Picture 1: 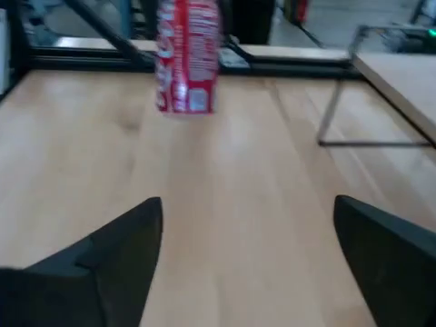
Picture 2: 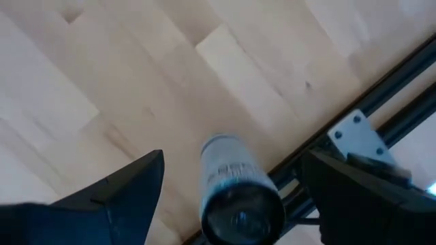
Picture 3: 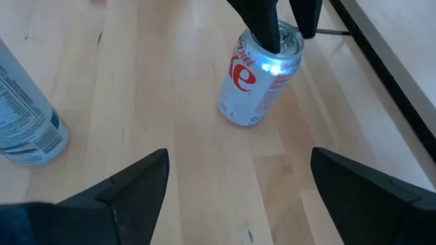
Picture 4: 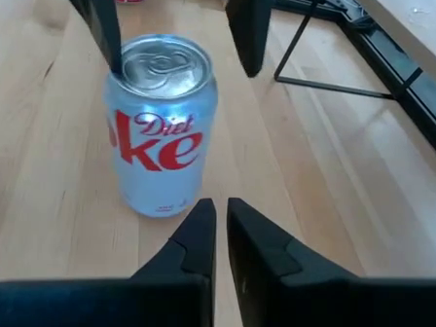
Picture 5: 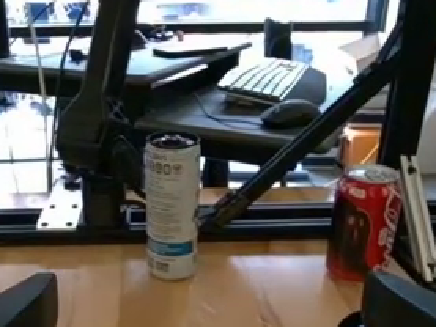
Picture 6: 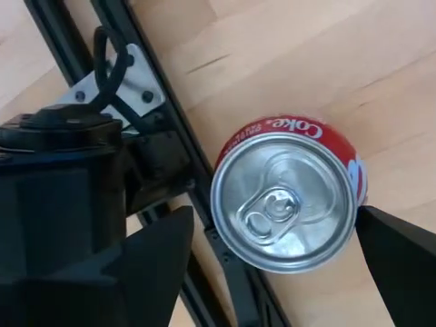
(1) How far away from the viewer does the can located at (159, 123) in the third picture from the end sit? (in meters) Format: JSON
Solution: {"answer_m": 0.161}
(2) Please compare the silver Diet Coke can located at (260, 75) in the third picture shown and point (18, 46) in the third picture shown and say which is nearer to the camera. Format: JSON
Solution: {"answer": "silver Diet Coke can located at (260, 75) in the third picture shown"}
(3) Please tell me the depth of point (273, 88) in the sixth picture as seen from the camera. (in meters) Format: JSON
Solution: {"answer_m": 0.222}
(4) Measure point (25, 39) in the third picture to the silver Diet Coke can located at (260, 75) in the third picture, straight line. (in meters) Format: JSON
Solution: {"answer_m": 0.320}
